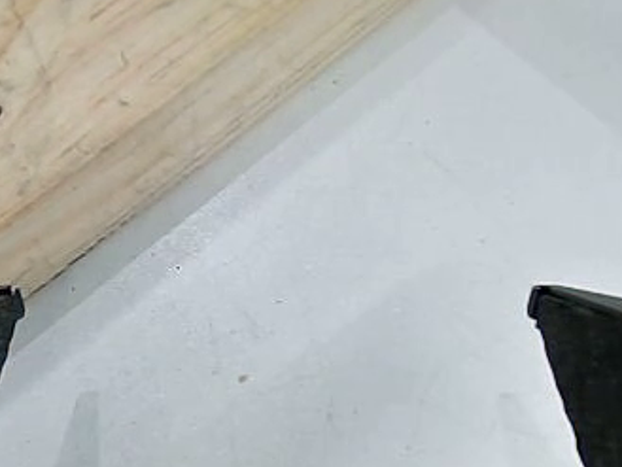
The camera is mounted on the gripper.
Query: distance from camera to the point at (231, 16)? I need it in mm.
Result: 119 millimetres
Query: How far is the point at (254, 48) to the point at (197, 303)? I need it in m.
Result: 0.05 metres
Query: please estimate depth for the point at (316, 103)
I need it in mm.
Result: 138 millimetres
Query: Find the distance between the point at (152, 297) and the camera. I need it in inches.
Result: 5 inches
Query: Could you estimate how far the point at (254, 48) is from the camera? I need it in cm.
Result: 12 centimetres
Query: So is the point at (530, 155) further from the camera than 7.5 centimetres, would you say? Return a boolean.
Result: true
